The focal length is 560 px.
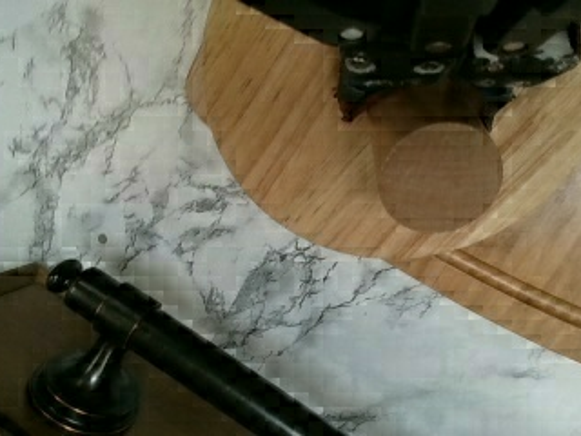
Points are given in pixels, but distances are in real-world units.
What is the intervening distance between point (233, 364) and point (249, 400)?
18mm

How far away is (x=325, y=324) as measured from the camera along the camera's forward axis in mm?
320

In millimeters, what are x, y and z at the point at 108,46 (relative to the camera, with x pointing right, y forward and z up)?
(-105, 328, 99)

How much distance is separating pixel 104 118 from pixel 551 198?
0.818 ft

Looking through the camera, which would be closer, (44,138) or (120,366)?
(120,366)

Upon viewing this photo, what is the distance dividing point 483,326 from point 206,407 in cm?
15.5

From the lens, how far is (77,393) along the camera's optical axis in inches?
9.99

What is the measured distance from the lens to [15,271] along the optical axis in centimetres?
33.6

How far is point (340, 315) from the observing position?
317 mm

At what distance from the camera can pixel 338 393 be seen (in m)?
0.325

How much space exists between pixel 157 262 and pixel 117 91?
10.3cm

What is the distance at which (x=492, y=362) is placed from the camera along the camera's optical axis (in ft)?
0.988

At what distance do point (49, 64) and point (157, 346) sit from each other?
193mm

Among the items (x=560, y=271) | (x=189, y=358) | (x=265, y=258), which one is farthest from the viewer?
(x=265, y=258)

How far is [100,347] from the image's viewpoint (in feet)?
0.846

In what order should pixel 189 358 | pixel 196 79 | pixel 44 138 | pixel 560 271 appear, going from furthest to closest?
pixel 44 138
pixel 196 79
pixel 560 271
pixel 189 358

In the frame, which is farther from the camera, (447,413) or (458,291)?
(447,413)

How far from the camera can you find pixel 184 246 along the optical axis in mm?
334

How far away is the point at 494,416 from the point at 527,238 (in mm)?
106

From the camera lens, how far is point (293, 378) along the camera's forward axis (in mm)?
330

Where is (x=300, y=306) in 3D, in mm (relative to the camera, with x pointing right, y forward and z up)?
(6, 322, -51)

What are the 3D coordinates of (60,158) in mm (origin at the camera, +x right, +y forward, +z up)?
(-140, 347, 36)

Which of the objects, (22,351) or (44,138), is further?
(44,138)
